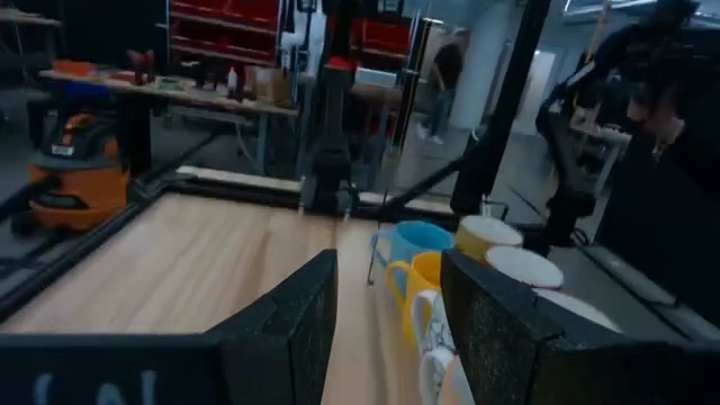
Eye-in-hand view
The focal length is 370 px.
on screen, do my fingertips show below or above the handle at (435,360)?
Above.
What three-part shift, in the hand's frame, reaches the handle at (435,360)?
5.2 centimetres to the right / 17.5 centimetres down / 15.2 centimetres forward.
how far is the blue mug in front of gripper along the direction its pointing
40.7 centimetres.
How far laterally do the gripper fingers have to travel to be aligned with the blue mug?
8.0 centimetres to the right.
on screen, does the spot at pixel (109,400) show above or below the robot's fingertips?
Below.
